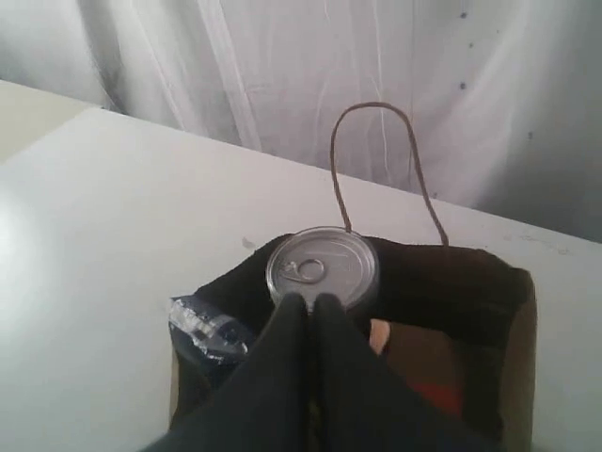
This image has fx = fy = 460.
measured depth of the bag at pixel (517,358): 10.4 inches
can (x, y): (323,266)
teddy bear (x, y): not in this picture
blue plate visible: nope
